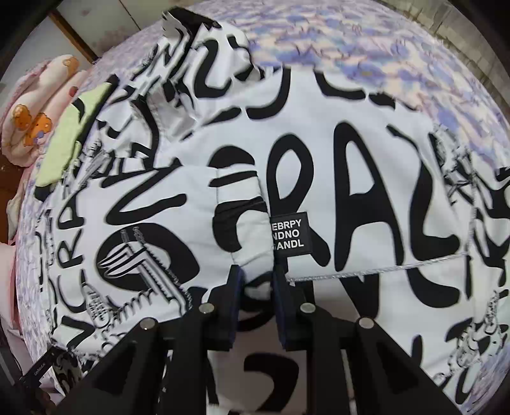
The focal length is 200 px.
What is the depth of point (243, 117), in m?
0.162
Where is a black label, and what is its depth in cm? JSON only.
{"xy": [289, 234], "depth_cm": 13.7}
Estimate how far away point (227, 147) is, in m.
0.162
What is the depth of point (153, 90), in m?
0.151
